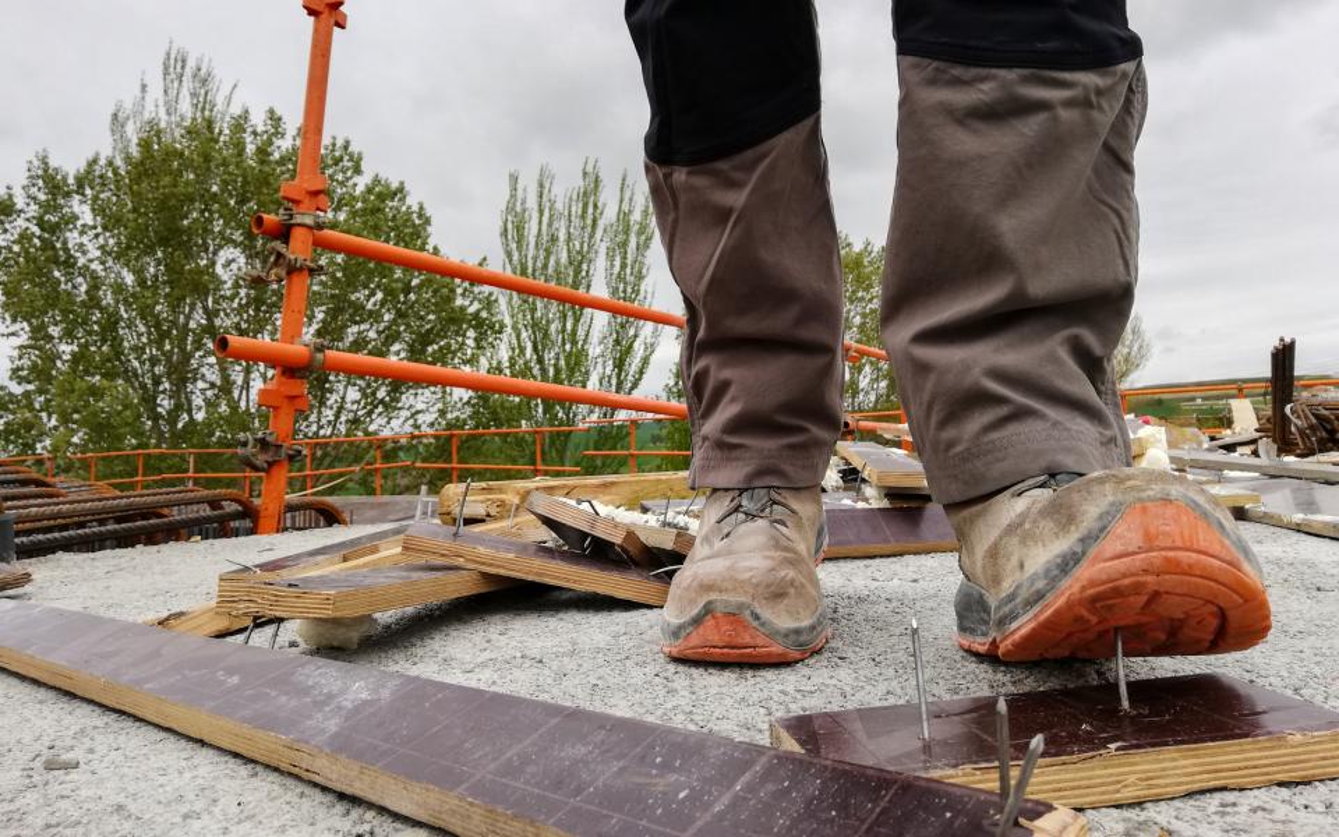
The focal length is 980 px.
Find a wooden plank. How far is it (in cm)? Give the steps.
Pixel: (361, 590)
Opposite edges: (228, 607), (520, 582)
Size in pixels = √((520 - 228)² + (607 - 582)²) = 293 px
Actual size ≈ 28.6 cm
Distance from the camera = focal length · actual size / size in pixels = 980 · 28.6 / 293 = 95.7 cm
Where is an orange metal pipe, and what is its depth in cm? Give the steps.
Pixel: (491, 279)
Opposite edges: (251, 223), (887, 357)
Size in pixels = √((887 - 251)² + (357 - 223)²) = 650 px
Actual size ≈ 141.8 cm
Distance from the camera = focal length · actual size / size in pixels = 980 · 141.8 / 650 = 213.8 cm
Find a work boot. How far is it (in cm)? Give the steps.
Pixel: (1103, 569)
Opposite edges: (961, 564), (1260, 578)
Size in pixels = √((1260 - 961)² + (578 - 564)²) = 299 px
Actual size ≈ 18.9 cm
Distance from the camera = focal length · actual size / size in pixels = 980 · 18.9 / 299 = 61.9 cm
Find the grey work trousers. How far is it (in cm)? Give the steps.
Pixel: (947, 282)
Opposite edges: (684, 366), (1136, 202)
Size in pixels = √((1136 - 684)² + (366 - 202)²) = 481 px
Actual size ≈ 37.6 cm
Distance from the camera = focal length · actual size / size in pixels = 980 · 37.6 / 481 = 76.6 cm
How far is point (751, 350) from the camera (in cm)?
103.0
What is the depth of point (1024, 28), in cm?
73.1
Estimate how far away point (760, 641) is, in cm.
84.5
